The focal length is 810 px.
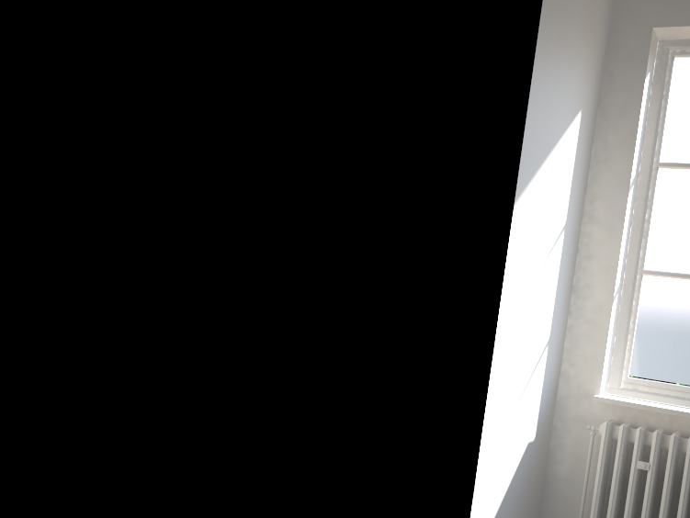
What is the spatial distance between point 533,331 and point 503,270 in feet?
3.50

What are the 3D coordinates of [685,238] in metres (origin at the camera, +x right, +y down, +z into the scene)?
(1.44, -0.09, 3.46)

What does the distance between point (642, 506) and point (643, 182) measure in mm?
1368

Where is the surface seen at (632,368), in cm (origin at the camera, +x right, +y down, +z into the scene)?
(125, 48, 350)

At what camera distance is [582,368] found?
3.42 meters

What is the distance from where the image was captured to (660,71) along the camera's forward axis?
3558 mm

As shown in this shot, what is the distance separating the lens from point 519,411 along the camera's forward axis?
300cm

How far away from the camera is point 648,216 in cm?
353

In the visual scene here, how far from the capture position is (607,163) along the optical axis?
11.4 feet

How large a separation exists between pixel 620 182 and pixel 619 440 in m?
1.07

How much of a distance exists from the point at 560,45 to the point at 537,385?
1.27 meters

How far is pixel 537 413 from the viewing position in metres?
3.22

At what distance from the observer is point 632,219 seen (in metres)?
3.54

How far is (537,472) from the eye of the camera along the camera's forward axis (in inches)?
131

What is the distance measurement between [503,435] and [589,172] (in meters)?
1.27

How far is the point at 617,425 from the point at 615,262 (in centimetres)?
68

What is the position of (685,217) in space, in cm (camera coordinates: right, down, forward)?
(144, -17, 347)

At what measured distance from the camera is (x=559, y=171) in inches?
122
